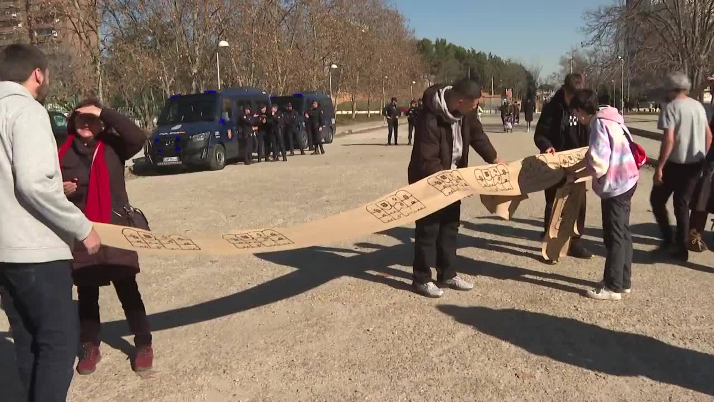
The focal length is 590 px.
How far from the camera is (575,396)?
3.47 metres

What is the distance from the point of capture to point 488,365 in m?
3.93

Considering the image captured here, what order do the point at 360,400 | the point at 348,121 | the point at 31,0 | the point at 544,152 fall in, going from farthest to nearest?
the point at 348,121 → the point at 31,0 → the point at 544,152 → the point at 360,400

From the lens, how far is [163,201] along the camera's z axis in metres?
11.2

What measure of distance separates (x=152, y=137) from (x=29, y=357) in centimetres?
1415

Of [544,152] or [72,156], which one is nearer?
[72,156]

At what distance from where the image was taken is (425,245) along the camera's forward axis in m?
5.24

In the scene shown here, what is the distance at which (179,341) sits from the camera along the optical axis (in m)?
4.50

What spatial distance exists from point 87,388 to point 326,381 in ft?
5.08

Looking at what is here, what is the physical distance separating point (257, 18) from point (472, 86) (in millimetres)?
36278

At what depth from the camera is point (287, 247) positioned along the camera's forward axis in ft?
14.0

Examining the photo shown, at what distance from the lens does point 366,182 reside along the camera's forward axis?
12.8 metres

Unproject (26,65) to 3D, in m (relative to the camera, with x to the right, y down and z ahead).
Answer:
(-1.56, -0.64, 2.77)

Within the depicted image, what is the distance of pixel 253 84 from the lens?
39406 mm

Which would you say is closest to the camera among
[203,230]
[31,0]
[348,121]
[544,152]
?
[544,152]

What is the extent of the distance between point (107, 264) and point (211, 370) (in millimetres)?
992

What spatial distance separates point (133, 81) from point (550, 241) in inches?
1284

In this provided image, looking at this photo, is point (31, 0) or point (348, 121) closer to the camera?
point (31, 0)

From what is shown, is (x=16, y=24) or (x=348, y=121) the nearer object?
(x=16, y=24)

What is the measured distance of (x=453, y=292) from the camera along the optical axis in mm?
5402

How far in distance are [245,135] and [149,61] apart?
683 inches

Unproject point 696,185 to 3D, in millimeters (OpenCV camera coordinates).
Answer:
(3519, -164, 6090)

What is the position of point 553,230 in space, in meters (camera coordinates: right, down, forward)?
(2.00, 0.30, 5.97)
